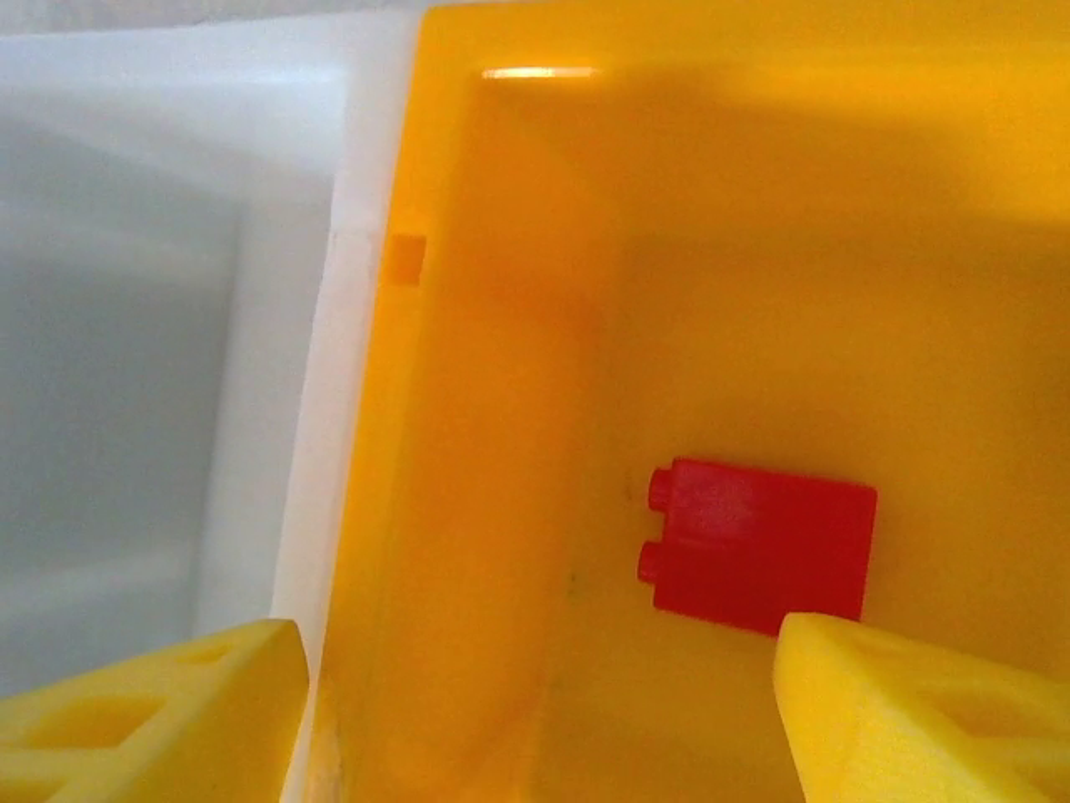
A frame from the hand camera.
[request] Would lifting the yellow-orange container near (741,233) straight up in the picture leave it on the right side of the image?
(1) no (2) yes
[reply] 2
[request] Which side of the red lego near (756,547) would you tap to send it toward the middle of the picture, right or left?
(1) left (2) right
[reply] 2
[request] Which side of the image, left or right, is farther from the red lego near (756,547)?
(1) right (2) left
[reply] 2
